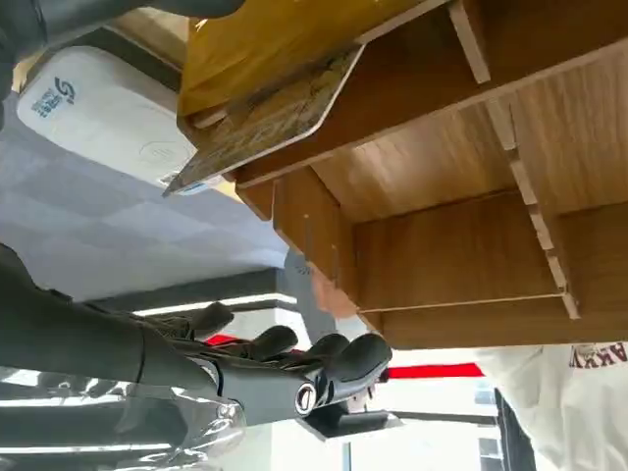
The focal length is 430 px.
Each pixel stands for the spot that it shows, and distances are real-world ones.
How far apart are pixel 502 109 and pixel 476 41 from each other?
0.088ft

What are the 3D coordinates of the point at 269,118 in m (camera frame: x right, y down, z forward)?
(-0.013, -0.033, 0.119)

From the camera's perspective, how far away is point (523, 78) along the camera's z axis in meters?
0.119

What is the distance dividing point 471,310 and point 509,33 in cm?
14.1

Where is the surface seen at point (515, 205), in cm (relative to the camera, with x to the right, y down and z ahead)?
(9.4, -1.4, 20.7)

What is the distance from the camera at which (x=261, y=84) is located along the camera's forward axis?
13.9 cm

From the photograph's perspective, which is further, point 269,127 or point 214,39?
point 214,39

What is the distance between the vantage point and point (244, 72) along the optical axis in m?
0.146

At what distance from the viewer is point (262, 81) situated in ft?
0.457

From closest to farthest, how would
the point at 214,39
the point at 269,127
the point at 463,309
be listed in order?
the point at 269,127
the point at 214,39
the point at 463,309

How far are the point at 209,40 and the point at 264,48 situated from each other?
3.2 centimetres

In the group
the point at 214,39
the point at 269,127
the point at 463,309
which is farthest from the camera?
the point at 463,309

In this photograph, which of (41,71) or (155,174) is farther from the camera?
(155,174)

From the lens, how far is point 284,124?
107 millimetres

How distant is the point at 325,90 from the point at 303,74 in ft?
0.091

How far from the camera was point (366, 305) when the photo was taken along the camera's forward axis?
9.08 inches

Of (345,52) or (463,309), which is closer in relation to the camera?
(345,52)

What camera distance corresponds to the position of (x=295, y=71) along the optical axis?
13.2 cm

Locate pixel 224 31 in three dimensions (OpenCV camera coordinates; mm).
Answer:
(-34, -76, 156)

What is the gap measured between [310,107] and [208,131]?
0.067 meters

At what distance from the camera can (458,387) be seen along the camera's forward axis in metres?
3.413

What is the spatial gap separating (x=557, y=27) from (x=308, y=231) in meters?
0.126

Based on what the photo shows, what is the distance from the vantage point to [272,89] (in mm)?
139
